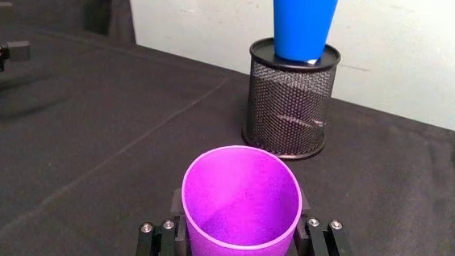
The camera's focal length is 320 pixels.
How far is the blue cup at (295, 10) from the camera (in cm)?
26.8
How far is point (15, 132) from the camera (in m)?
0.35
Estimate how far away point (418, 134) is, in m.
0.36
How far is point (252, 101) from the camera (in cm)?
31.8
